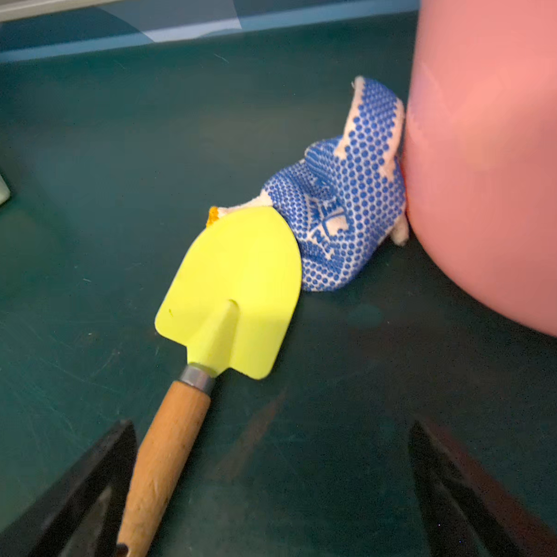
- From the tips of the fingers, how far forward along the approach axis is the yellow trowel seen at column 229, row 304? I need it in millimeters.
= 91
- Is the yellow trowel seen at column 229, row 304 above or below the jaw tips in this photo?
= above
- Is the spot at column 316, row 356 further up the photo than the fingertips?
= yes
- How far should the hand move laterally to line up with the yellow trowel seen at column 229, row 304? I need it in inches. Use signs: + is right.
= -0.9
